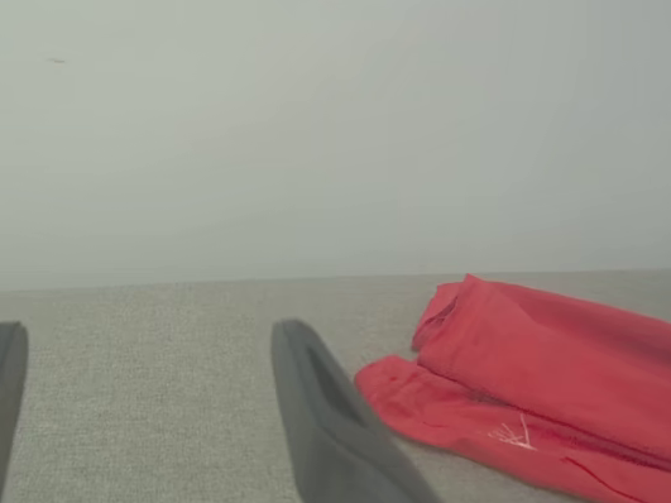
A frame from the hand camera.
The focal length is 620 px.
the spot at [646, 82] distance from viewpoint - 70.9 cm
the spot at [298, 359] compared to the spot at [102, 484], nearer - the spot at [298, 359]
farther of the spot at [478, 489] and the spot at [578, 225] - the spot at [578, 225]
